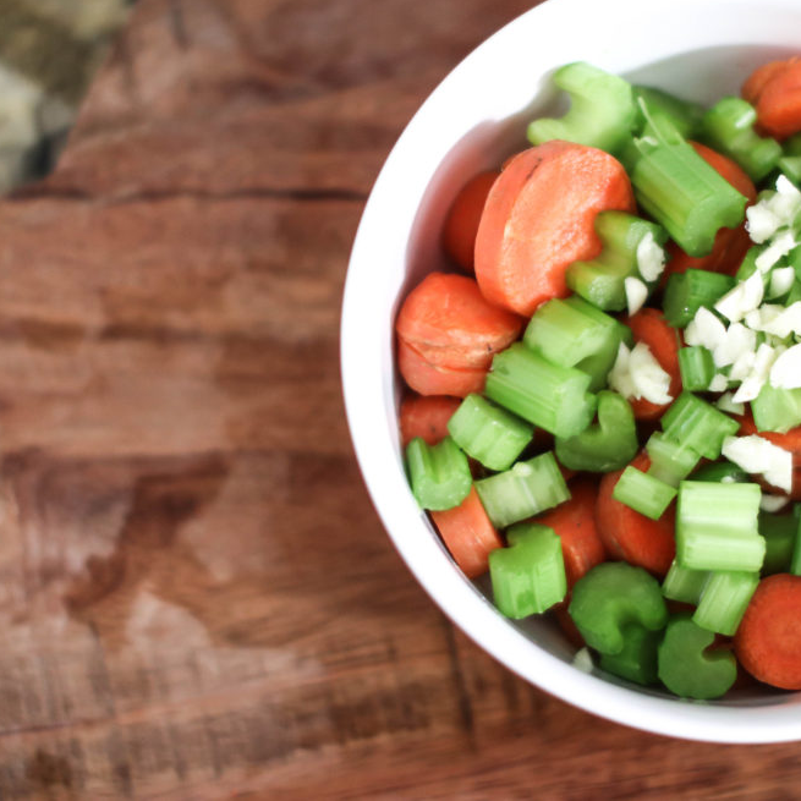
Tell me the distance between the camera and the sliced carrot seen at (546, 221). Answer in m. No need to be exact. Answer in a sentence. -> The sliced carrot seen at (546, 221) has a depth from the camera of 0.30 m.
Estimate how far from the lens the green celery piece seen at (685, 193) is. Answer in m. No need to be exact. Answer in a sentence. -> The picture puts the green celery piece seen at (685, 193) at a depth of 0.30 m.
What is the length of the sliced carrot seen at (546, 221) at its widest or tallest, whichever is longer? Answer in m. No need to be exact. Answer in a sentence. -> From one end to the other, the sliced carrot seen at (546, 221) is roughly 0.04 m.
Does the chopped celery seen at (541, 390) have a width larger than 0.025 m? -> No.
